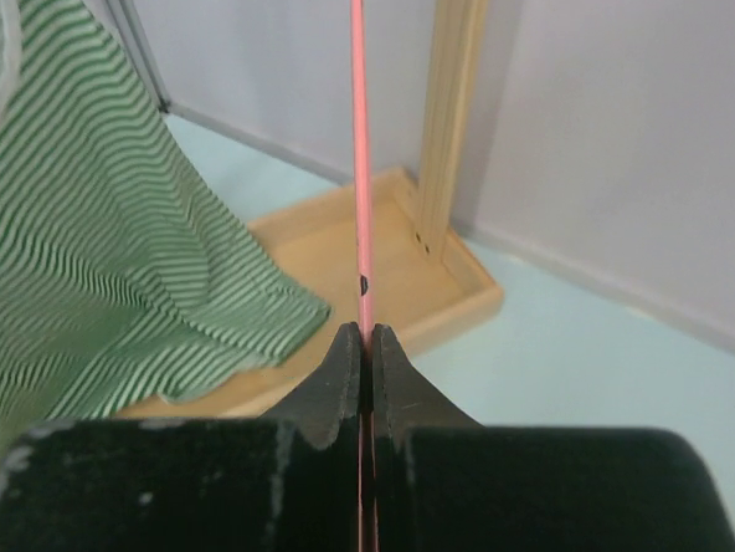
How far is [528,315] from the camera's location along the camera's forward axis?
580mm

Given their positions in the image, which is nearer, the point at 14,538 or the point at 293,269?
the point at 14,538

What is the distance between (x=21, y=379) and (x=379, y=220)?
1.419 feet

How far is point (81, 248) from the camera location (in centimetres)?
43.9

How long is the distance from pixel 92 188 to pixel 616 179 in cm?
51.2

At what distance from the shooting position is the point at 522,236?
63.8cm

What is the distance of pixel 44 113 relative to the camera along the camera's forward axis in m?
0.361

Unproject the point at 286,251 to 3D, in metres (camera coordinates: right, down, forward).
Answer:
(-0.106, -0.031, 0.635)

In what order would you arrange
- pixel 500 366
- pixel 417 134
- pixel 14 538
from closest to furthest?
pixel 14 538 < pixel 500 366 < pixel 417 134

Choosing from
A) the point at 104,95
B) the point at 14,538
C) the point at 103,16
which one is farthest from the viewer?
the point at 103,16

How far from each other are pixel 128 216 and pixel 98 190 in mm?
51

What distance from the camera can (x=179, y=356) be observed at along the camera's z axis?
0.517 m

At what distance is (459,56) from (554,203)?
0.247m

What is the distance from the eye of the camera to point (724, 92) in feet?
1.301

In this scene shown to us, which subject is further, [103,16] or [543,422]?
[103,16]

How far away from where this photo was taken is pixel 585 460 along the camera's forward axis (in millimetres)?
33

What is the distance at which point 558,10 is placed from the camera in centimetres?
42.2

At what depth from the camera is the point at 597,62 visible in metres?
0.435

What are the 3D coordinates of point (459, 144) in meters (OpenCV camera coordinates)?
(0.089, -0.126, 0.466)

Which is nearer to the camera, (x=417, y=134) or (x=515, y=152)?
(x=515, y=152)

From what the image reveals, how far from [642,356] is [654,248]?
12.3cm

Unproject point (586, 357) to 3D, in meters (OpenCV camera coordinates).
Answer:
(0.248, 0.092, 0.544)

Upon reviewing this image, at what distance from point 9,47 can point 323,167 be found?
1.497 ft
